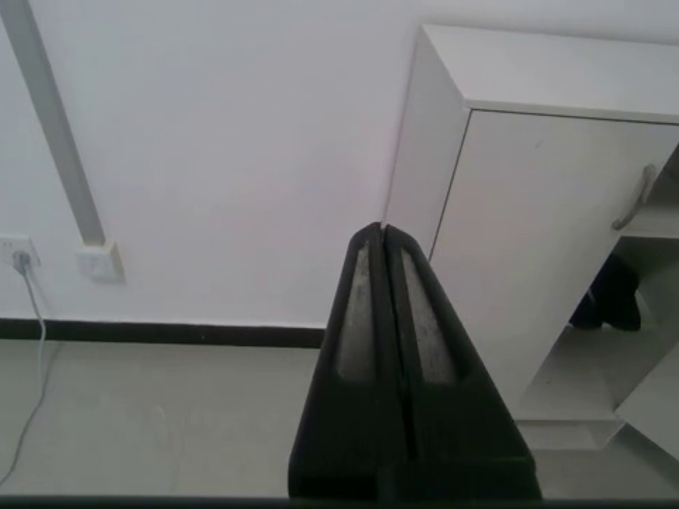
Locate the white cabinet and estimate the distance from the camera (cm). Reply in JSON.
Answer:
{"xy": [559, 198], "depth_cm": 53.7}

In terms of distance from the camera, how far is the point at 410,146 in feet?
2.31

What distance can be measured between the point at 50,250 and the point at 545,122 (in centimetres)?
93.4

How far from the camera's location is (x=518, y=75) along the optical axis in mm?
514

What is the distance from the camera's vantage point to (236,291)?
40.61 inches

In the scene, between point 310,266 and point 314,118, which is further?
point 310,266

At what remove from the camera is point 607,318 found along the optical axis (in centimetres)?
84.0

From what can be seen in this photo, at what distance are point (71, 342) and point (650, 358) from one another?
4.139 feet

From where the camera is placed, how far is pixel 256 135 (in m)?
0.79

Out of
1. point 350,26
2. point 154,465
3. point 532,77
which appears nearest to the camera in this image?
point 532,77

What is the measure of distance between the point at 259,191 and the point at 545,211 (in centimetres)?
50.5

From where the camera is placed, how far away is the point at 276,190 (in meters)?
0.85

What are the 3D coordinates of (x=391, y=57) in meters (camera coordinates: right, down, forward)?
(0.079, -0.302, 0.706)

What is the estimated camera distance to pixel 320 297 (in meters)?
1.05

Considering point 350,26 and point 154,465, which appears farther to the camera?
point 154,465

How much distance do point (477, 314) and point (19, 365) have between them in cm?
102.8

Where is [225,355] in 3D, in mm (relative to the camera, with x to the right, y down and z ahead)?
(-275, 244, 1116)

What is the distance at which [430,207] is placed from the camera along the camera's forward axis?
22.96 inches
